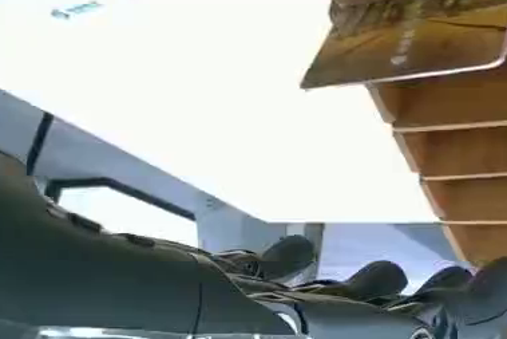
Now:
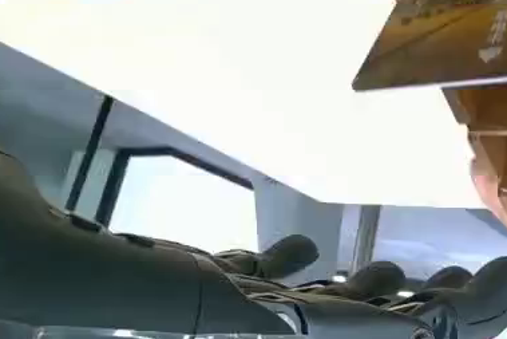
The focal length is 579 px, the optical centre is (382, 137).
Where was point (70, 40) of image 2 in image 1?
[24, 62]
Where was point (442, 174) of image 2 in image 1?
[375, 184]
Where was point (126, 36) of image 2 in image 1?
[81, 58]
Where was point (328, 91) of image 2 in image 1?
[273, 109]
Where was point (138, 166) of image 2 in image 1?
[71, 198]
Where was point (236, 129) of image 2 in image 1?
[183, 148]
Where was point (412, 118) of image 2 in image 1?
[351, 134]
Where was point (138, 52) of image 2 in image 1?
[92, 73]
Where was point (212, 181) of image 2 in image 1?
[148, 211]
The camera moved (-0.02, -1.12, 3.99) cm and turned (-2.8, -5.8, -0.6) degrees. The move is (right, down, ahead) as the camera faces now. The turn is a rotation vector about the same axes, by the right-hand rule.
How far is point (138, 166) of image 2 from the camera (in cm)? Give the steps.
In image 1: (71, 198)
Lens distortion: small
Corrected for the turn = (71, 198) rotated by (2.8, 5.8, 0.6) degrees = (143, 165)
Parallax in x = 143 - 138 = 5 px, too small to triangulate
Estimated depth ≈ 320.6 cm
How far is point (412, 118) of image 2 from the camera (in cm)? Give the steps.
In image 1: (351, 134)
Lens distortion: small
Corrected for the turn = (351, 134) rotated by (2.8, 5.8, 0.6) degrees = (410, 106)
Parallax in y = 106 - 118 = -12 px
Pixels from centre = 106 - 137 = -31 px
Depth = (focal length * move down - pixels from centre * move ahead) / parallax = (579 * (-1.12) - (-31) * 3.99) / (-12) = (-648.48 - (-123.69)) / (-12) = -524.79 / (-12) = 43.7 cm
